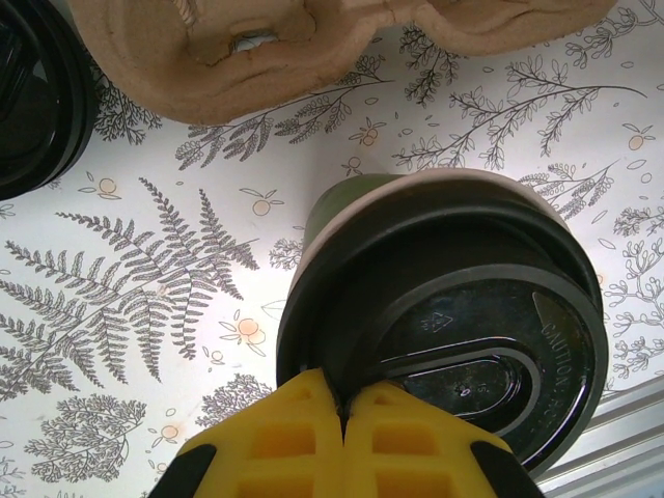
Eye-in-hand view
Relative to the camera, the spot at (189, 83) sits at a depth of 15.4 centimetres.
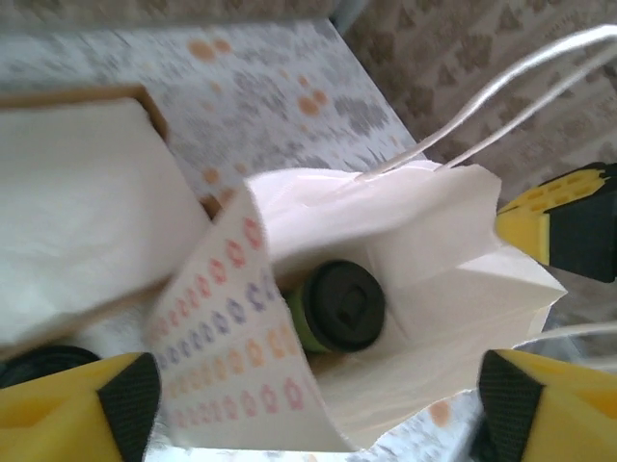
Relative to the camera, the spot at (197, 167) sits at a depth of 46.2 centimetres.
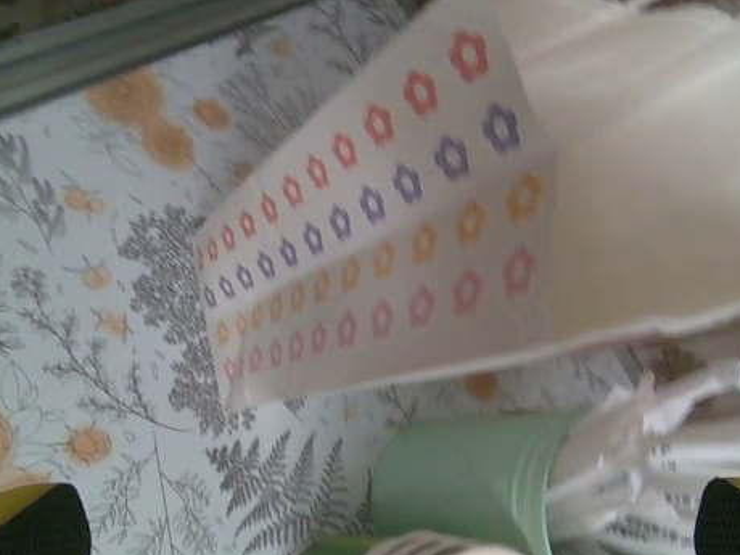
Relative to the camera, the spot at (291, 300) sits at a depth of 30.0 centimetres.
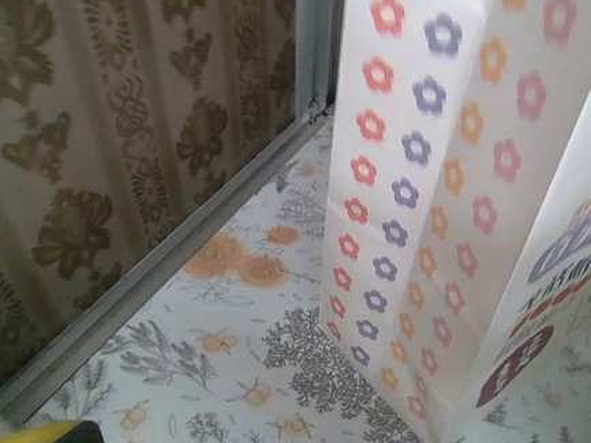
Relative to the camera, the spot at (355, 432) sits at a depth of 29.6 centimetres.
